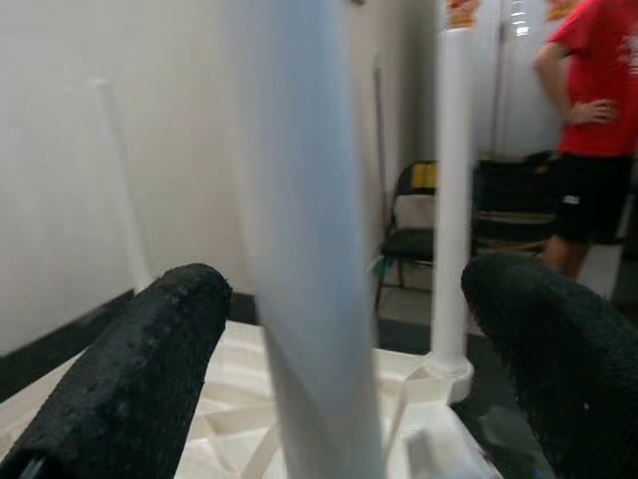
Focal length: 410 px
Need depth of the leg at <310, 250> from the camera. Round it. ~9 centimetres
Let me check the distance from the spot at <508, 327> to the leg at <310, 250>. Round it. ~5 centimetres
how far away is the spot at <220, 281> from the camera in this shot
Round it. ~10 centimetres
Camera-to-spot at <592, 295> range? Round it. ~7 centimetres
